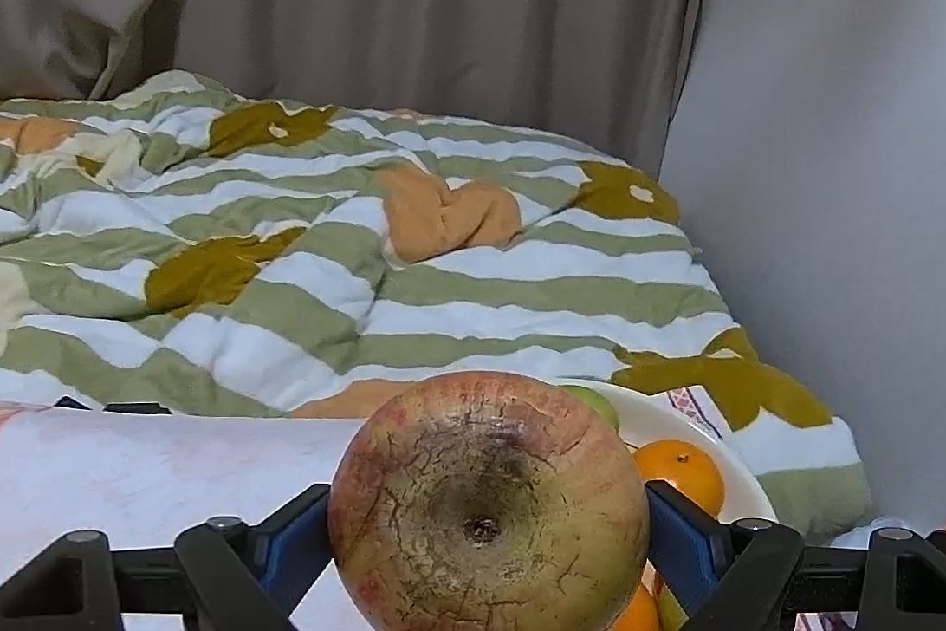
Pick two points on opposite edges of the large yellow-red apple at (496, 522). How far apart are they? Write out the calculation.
Actual span ≈ 6.5 cm
Edges: (327, 522), (647, 522)
Span in pixels = 647 - 327 = 320 px
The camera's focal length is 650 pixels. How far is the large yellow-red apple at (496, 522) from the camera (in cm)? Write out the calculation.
Depth = focal length · actual span / span in pixels = 650 · 6.5 / 320 = 13.2 cm
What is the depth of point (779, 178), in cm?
96.8
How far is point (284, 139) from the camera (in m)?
1.064
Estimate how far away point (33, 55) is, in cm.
98.5
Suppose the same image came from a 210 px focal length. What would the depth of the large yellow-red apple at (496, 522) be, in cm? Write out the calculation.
Depth = focal length · actual span / span in pixels = 210 · 6.5 / 320 = 4.3 cm
